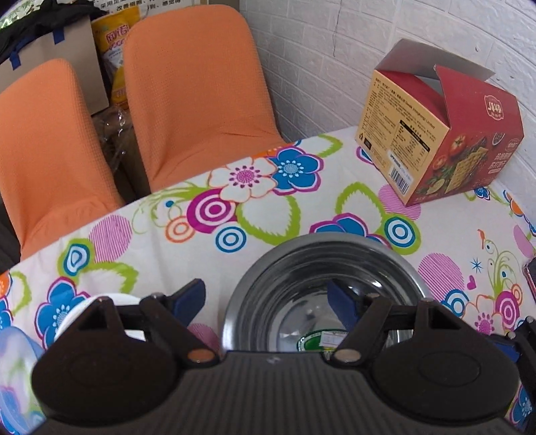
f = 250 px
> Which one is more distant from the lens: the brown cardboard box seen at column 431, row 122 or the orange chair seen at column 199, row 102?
the orange chair
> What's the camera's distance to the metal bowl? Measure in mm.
145 millimetres
